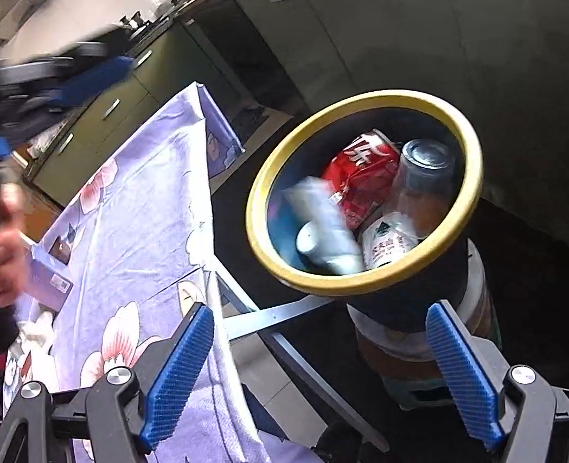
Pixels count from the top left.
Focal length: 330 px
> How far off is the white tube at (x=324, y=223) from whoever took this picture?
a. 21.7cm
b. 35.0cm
b
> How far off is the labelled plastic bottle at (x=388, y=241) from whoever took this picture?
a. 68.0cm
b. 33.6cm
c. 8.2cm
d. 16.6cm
b
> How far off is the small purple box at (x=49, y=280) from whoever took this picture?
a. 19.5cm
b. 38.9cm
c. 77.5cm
b
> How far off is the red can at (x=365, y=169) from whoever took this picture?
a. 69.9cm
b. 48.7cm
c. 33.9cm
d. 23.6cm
c
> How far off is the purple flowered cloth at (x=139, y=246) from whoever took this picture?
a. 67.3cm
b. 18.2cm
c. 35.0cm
c
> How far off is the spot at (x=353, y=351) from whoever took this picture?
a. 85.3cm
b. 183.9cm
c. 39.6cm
a
